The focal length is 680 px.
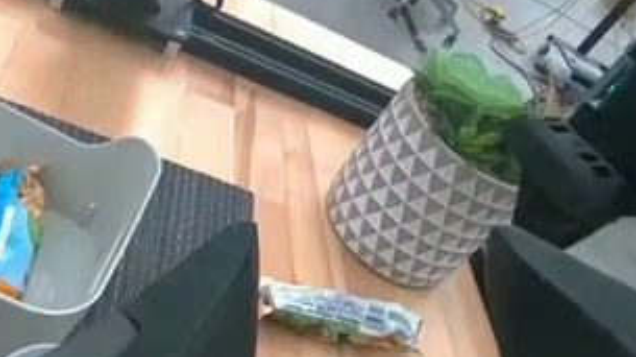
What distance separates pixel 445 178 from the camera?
1.603ft

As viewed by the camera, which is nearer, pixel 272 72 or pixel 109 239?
pixel 109 239

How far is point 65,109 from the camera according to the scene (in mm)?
494

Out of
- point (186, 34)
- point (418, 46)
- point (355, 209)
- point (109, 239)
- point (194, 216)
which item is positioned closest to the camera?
point (109, 239)

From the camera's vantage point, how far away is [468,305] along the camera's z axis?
1.914ft

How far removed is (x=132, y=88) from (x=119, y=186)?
18.6 centimetres

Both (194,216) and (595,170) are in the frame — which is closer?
(595,170)

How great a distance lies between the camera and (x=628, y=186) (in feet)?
1.15

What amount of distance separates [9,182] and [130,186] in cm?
6.9

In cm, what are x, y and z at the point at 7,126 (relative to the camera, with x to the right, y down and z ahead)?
(-18.1, -3.0, 38.7)

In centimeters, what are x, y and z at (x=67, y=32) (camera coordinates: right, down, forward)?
(-21.2, -12.4, 56.2)

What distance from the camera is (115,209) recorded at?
393 mm

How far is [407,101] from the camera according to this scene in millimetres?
509

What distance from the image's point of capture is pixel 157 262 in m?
0.43

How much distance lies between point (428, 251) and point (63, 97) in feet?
0.99

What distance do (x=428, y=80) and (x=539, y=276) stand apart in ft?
1.45

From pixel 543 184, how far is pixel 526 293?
0.826 ft

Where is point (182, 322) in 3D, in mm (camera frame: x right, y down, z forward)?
(-15, 15, 73)

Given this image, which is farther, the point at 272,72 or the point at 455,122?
the point at 272,72

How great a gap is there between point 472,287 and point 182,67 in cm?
33.0

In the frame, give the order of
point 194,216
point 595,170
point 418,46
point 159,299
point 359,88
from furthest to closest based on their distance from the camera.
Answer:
1. point 418,46
2. point 359,88
3. point 194,216
4. point 595,170
5. point 159,299

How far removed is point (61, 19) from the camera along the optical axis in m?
0.57

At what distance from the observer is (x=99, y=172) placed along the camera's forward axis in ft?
1.31
